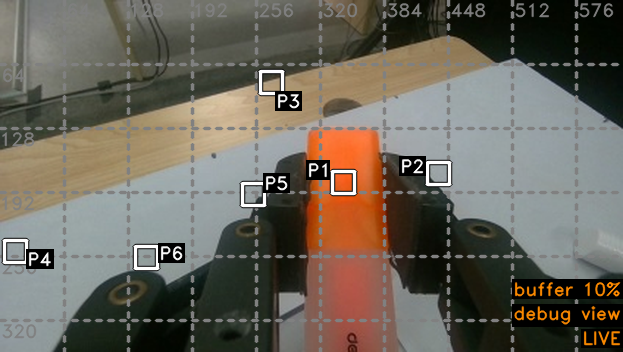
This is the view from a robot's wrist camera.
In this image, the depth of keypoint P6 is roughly 219 millimeters.
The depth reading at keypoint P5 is 257 millimeters.
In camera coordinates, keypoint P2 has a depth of 284 millimeters.
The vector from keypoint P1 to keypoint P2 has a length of 224 millimeters.
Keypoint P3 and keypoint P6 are 237 millimeters apart.
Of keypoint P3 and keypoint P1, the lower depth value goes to keypoint P1.
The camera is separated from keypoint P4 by 215 millimeters.
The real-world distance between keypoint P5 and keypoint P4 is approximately 164 millimeters.
